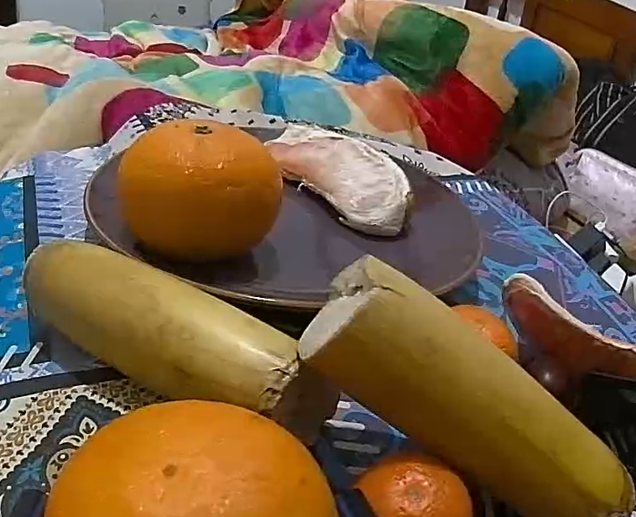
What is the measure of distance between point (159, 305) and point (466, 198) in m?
0.256

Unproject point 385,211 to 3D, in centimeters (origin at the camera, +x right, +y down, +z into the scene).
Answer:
(3.4, -2.4, 25.7)

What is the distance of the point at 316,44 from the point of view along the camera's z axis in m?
0.888

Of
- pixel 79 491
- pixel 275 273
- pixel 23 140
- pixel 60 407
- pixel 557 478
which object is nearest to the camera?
pixel 79 491

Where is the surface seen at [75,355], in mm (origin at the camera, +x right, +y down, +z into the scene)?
(-85, 33, 166)

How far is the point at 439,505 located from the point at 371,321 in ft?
0.156

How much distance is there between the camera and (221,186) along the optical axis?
7.34 inches

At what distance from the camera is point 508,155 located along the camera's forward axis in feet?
2.581

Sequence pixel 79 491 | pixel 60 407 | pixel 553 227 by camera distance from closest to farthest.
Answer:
pixel 79 491, pixel 60 407, pixel 553 227

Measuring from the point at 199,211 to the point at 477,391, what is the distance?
0.116 metres

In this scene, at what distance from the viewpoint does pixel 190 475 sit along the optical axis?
83 millimetres

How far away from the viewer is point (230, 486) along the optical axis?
0.083 metres

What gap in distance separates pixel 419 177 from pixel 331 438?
0.193 meters

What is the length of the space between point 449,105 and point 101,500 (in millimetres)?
703

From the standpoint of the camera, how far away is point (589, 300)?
273 mm

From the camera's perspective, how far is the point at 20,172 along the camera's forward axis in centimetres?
39.4

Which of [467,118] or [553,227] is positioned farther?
[553,227]

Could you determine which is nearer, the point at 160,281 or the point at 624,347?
the point at 160,281

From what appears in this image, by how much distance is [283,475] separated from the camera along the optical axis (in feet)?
0.295

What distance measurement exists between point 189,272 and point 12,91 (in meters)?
0.436

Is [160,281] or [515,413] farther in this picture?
[160,281]

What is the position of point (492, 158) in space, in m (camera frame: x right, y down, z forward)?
(0.248, -0.146, 0.689)

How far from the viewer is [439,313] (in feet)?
0.402
